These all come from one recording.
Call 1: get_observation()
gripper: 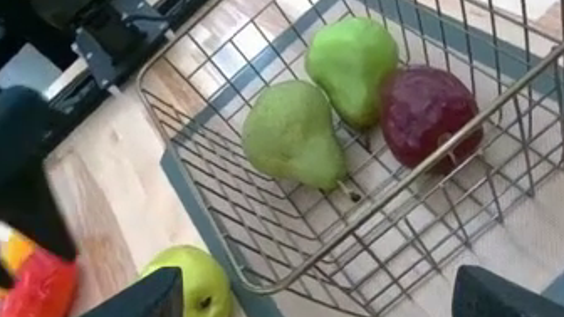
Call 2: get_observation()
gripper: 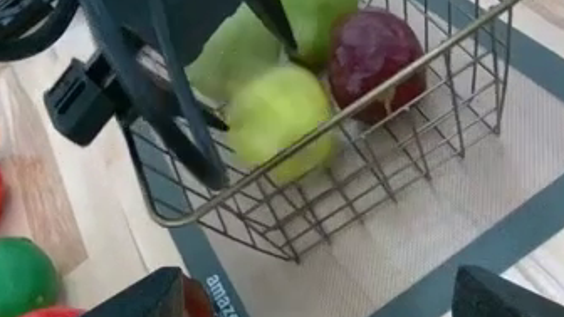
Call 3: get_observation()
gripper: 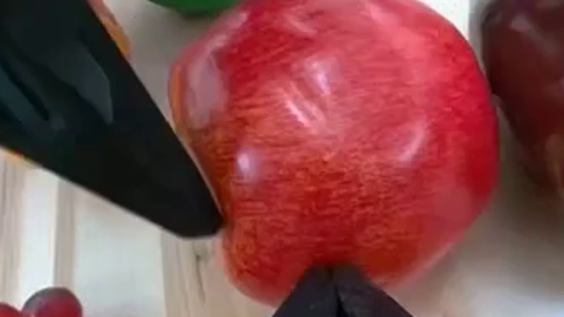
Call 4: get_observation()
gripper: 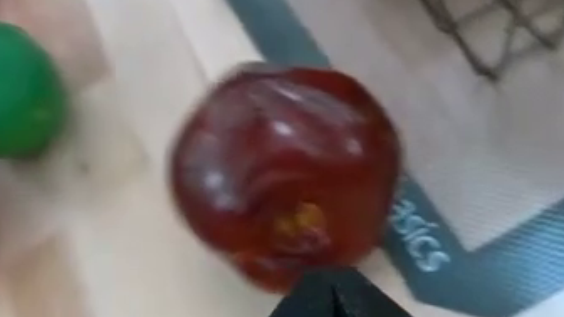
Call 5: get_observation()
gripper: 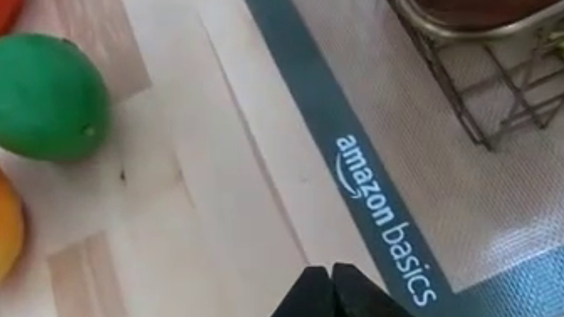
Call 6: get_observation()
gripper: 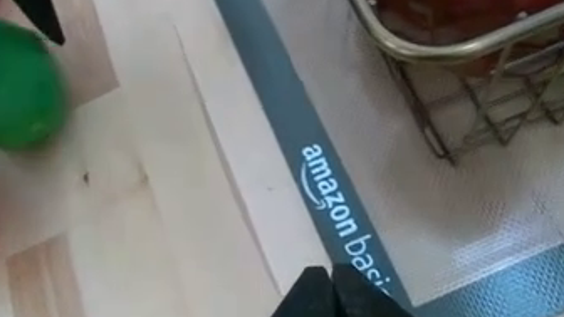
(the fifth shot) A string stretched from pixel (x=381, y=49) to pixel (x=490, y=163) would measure 3 in.
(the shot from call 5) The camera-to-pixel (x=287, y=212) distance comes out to 11 in.
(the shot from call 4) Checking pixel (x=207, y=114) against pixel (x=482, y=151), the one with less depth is pixel (x=207, y=114).
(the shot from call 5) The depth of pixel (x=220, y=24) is 13 in.
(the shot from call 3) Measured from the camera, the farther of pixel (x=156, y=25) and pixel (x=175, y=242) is pixel (x=156, y=25).
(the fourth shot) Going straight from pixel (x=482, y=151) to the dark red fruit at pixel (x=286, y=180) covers 4 in.
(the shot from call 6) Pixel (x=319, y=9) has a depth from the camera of 12 in.
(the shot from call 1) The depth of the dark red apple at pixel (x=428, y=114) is 14 in.
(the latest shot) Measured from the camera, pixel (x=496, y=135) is 10 in away.
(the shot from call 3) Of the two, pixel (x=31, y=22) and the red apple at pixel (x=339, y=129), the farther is the red apple at pixel (x=339, y=129).
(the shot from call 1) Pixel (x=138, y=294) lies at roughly 3 in from the camera.
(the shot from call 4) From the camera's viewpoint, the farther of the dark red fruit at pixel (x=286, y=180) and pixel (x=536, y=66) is pixel (x=536, y=66).
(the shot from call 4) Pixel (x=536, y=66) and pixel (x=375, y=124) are 4 in apart.
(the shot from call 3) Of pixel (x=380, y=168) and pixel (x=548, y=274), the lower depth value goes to pixel (x=380, y=168).
